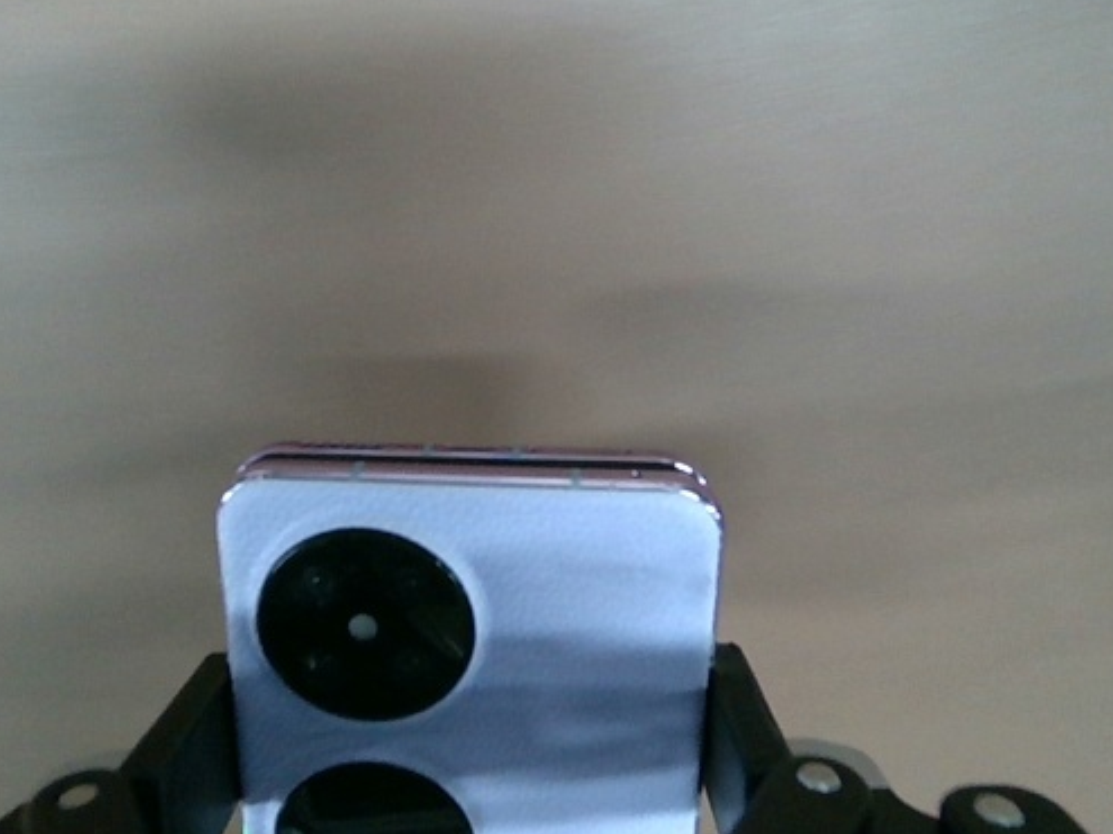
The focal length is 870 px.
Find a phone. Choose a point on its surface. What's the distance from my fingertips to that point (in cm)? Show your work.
Where the fingertips would meet: at (474, 673), depth ≈ 16.4 cm
Phone: at (473, 632), depth ≈ 12.4 cm
Ahead = object depth - fingertip depth = 12.4 - 16.4 = -4.0 cm
Right of the fingertips ≈ 0.2 cm
Down from the fingertips ≈ -2.0 cm
Distance = √(ahead² + right² + down²) = √((-4.0)² + 0.2² + (-2.0)²) = 4.5 cm
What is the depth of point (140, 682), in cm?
24.2
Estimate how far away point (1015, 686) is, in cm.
23.4
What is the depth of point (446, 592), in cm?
12.3
